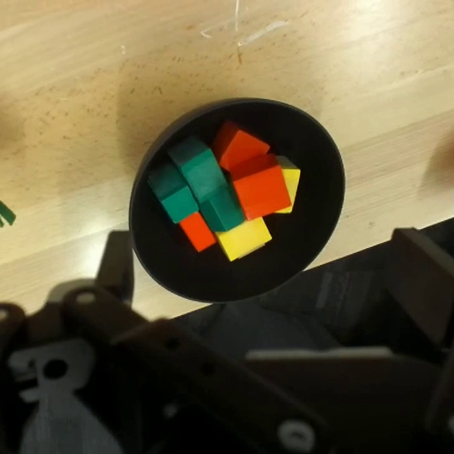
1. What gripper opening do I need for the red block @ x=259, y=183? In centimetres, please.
about 3.7 centimetres
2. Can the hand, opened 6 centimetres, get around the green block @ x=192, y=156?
yes
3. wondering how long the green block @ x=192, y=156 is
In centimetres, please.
about 4.7 centimetres
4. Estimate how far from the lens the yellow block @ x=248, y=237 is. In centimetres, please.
about 38.2 centimetres
